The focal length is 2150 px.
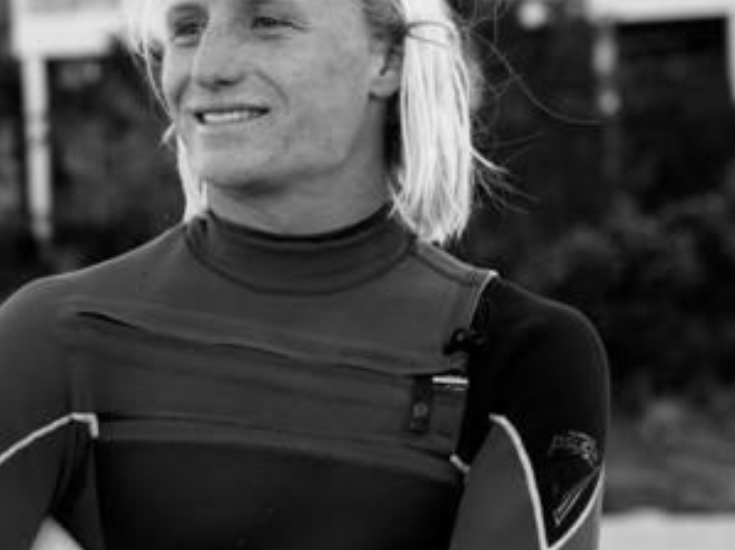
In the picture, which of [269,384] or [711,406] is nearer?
[269,384]

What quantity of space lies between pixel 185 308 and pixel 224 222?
0.33 ft

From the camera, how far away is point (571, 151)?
35.9 meters

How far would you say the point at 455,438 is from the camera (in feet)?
6.35

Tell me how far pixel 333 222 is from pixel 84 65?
1588 inches

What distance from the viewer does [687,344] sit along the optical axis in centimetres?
3172

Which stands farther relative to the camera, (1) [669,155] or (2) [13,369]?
(1) [669,155]

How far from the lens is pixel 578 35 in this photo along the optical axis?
38094 millimetres

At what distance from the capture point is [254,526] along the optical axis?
1.90 metres

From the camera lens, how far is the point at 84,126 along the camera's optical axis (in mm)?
41044

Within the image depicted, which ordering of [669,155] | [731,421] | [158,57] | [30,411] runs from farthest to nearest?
1. [669,155]
2. [731,421]
3. [158,57]
4. [30,411]

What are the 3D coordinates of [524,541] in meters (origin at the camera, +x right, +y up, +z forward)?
(0.14, -0.24, 1.92)

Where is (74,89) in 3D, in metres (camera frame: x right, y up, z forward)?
(-5.69, 3.62, 41.55)

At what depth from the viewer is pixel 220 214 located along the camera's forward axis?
6.61 feet

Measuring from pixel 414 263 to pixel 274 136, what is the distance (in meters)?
0.19

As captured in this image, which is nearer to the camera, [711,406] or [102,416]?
[102,416]

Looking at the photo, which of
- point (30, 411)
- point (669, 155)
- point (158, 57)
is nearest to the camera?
point (30, 411)

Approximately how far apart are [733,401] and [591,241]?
10.3ft

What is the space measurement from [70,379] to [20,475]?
0.32 ft

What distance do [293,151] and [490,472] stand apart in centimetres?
34

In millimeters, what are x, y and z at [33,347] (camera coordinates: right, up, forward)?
(-298, -65, 1905)

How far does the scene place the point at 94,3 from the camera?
137 feet

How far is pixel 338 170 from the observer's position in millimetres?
1998
